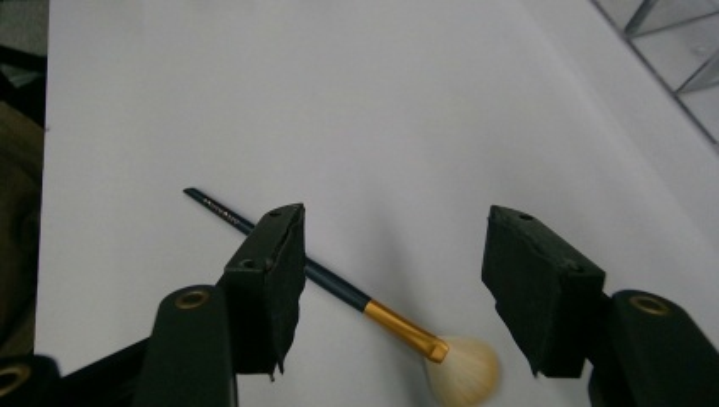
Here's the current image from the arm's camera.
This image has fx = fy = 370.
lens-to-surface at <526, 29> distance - 21 centimeters.
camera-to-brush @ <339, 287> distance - 15 centimeters.
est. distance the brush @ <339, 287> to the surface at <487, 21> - 18 centimeters.
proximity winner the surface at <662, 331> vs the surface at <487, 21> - The surface at <662, 331>.
